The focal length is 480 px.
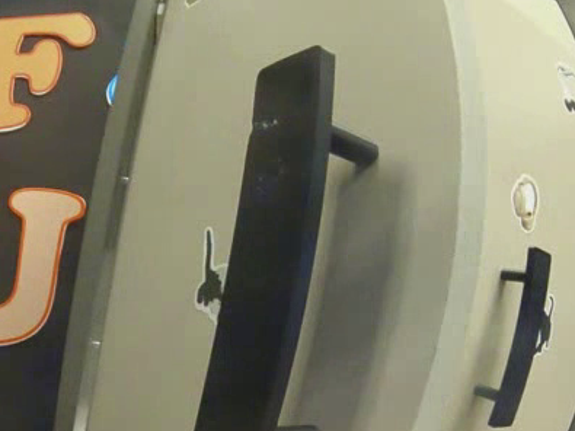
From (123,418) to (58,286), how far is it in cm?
58.5

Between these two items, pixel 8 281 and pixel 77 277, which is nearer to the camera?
pixel 77 277

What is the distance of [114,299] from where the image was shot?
0.289 metres

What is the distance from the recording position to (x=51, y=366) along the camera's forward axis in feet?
2.313

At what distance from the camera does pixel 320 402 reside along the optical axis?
0.129 m

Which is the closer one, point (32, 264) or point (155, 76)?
point (155, 76)

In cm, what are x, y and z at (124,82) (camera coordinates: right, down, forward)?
(-11.1, -11.7, 32.2)

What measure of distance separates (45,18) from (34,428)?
3.106 feet

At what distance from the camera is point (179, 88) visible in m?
0.277

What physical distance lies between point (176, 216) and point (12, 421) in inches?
29.46

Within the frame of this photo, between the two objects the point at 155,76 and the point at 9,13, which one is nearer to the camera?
the point at 155,76

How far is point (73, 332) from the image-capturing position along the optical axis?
28.5 centimetres

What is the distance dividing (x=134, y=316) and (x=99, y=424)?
96mm

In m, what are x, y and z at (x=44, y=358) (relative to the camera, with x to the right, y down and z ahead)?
(-0.426, 0.283, 0.703)

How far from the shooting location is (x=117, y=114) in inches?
12.46

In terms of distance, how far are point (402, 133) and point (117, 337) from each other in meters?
0.228

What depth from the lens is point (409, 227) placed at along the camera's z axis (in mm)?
124

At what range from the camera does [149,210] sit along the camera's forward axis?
0.895 ft

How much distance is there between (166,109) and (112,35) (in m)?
0.695

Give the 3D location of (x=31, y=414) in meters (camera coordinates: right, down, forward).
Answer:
(-0.459, 0.408, 0.681)

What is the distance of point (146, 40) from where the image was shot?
0.329m
